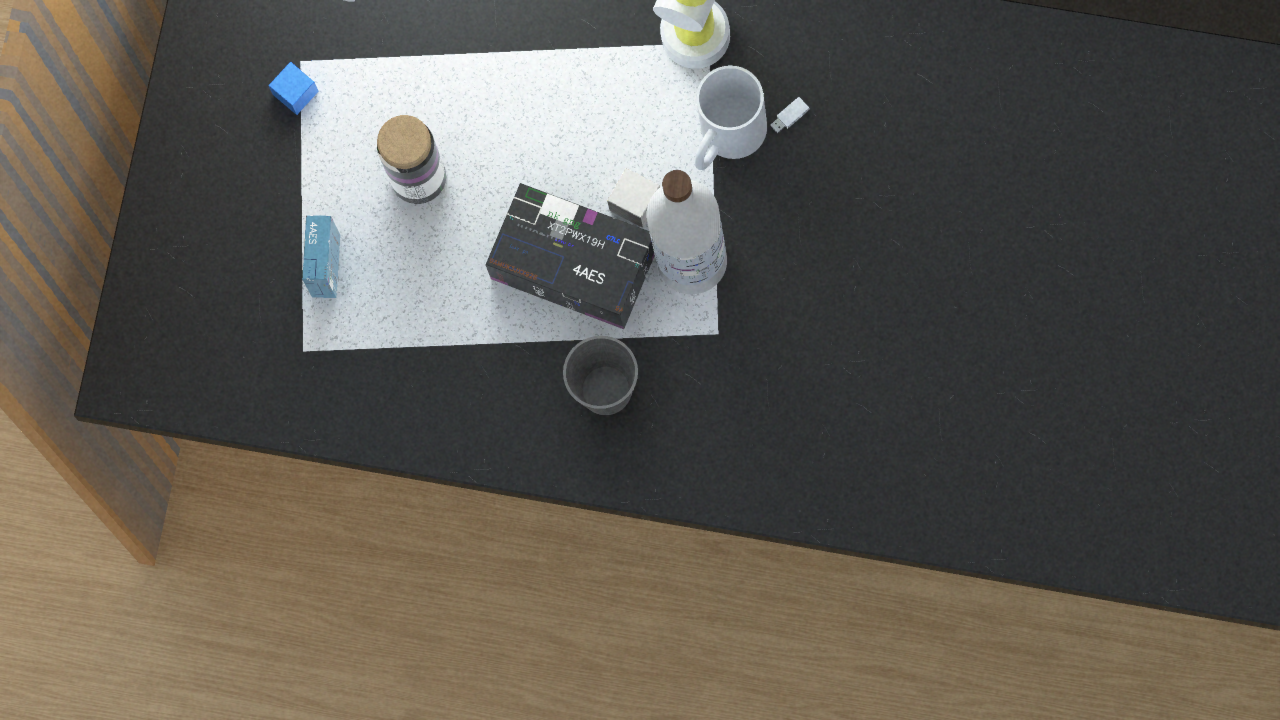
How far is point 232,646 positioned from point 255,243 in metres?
0.910

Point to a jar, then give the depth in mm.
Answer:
[411,159], 4712 mm

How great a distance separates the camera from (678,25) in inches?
186.93

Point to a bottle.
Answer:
(686, 234)

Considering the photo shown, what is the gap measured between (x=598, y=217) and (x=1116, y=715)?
1151 mm

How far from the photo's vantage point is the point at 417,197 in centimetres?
482.3

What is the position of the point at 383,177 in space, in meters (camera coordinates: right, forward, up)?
(-0.281, 4.863, 0.200)

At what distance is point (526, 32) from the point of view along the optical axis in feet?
16.053

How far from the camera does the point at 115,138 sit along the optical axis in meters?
5.039

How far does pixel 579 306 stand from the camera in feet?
15.689

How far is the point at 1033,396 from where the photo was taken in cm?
475.9

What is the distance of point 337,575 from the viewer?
562.9 cm

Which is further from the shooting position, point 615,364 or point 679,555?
point 679,555

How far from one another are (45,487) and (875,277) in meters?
1.366

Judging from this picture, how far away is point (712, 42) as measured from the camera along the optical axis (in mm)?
4839

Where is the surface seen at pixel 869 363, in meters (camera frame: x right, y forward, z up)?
(0.247, 4.779, -0.004)

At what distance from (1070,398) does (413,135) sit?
2.478 feet
